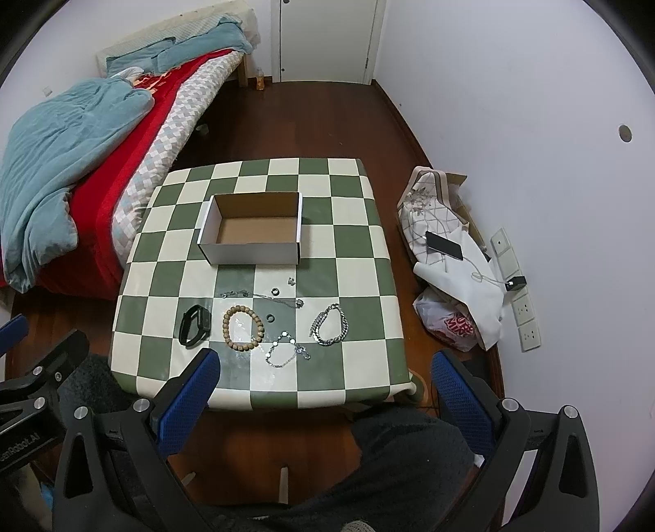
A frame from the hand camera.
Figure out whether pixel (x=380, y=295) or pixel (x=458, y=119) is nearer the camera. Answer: pixel (x=380, y=295)
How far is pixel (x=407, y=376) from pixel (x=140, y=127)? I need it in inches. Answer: Just about 45.0 in.
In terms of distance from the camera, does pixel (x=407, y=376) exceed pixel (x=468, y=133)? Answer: no
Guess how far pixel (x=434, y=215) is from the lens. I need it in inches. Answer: Looks like 35.4 in.
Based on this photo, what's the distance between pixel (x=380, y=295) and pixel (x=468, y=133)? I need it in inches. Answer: approx 36.9 in
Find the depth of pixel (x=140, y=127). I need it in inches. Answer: Close to 24.7 in.
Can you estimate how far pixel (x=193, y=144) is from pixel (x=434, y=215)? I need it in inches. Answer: It's about 58.7 in.
